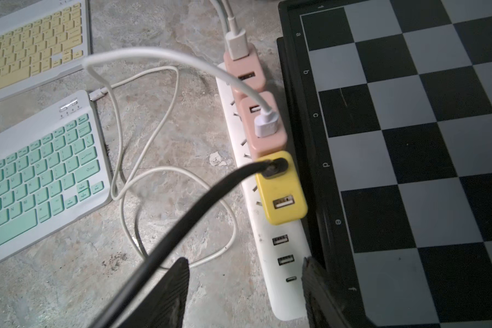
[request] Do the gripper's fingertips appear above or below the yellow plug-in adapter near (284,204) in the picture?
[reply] Below
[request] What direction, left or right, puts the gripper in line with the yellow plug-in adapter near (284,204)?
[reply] Right
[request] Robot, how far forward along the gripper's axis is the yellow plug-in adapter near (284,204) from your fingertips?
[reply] About 0.028 metres
